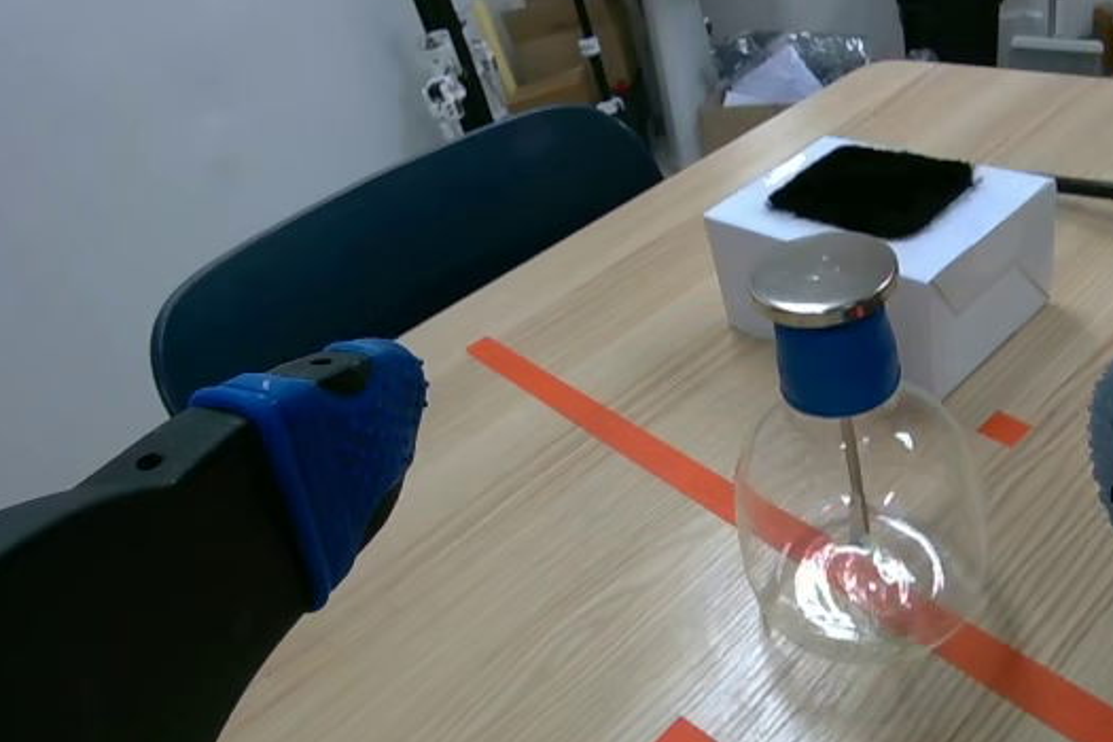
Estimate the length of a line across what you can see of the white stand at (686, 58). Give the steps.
Real size ~ 16.6 cm
Endpoints: (656, 65), (712, 53)
Apparent size = sqrt((712 - 656)**2 + (65 - 53)**2) = 57 px
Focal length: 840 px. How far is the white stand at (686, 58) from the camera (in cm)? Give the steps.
Depth = focal length * real size / apparent size = 840 * 16.6 / 57 = 244.6 cm
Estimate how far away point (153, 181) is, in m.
1.179
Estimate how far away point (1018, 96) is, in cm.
71.6
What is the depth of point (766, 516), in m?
0.296
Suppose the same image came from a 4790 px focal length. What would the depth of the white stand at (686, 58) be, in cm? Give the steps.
Depth = focal length * real size / apparent size = 4790 * 16.6 / 57 = 1395.0 cm
